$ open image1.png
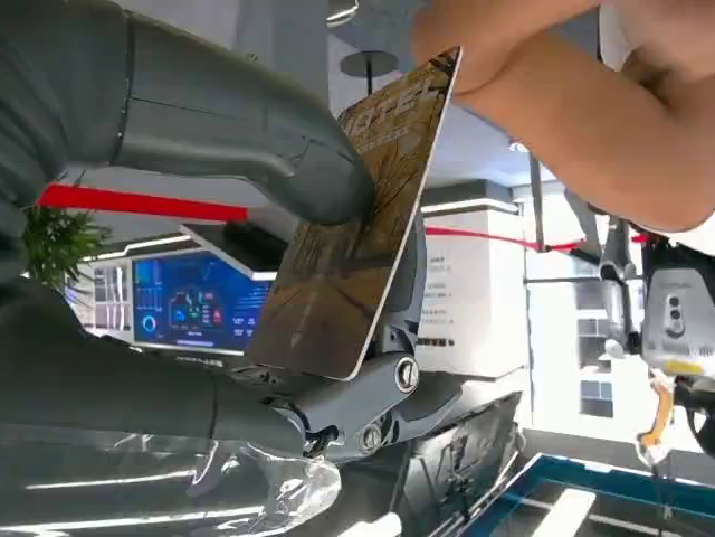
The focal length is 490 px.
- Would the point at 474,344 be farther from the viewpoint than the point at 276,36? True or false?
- true
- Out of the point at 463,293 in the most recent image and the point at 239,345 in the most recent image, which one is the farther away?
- the point at 239,345 in the most recent image
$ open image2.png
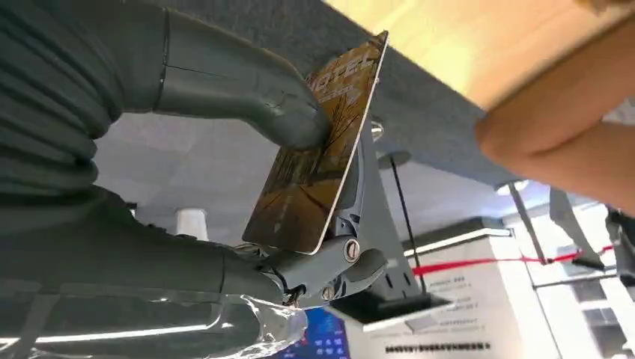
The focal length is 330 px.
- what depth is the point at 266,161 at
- ~2.17 meters
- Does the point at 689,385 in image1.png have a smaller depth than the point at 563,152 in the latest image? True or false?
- false
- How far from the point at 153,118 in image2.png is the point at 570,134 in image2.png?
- ~1.63 meters
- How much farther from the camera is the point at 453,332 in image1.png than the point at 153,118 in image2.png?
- 3.88 meters
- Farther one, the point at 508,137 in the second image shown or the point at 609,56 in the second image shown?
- the point at 508,137 in the second image shown
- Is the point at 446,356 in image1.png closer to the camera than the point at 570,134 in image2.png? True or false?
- false
